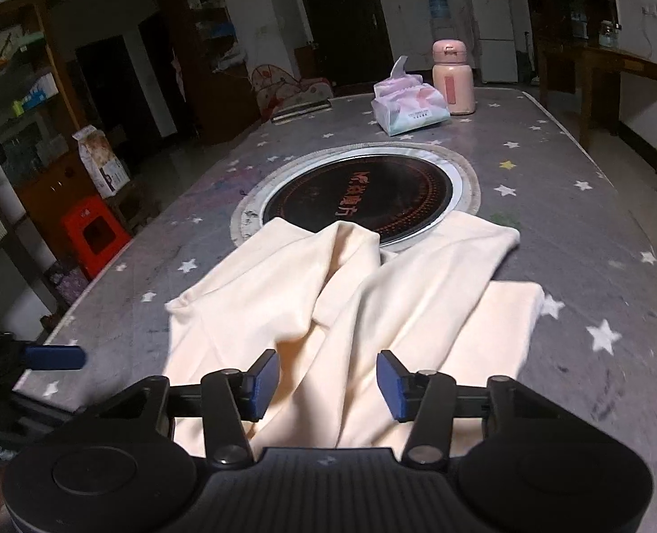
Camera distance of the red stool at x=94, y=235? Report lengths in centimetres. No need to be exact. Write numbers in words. One hundred fifty-nine centimetres.
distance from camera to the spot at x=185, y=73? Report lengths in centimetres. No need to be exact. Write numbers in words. Three hundred three centimetres.
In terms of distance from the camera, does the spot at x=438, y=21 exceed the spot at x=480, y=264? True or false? True.
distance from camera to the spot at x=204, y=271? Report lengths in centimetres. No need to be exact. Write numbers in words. Thirty-four centimetres.
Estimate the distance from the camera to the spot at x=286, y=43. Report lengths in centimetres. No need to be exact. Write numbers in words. Three hundred thirty-five centimetres.
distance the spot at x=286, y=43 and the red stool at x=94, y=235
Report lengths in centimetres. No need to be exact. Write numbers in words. Three hundred seventeen centimetres.
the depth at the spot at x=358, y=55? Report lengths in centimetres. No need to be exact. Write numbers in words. Three hundred eighty-nine centimetres.
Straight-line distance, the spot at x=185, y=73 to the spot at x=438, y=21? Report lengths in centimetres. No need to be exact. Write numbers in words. Three hundred seventeen centimetres.
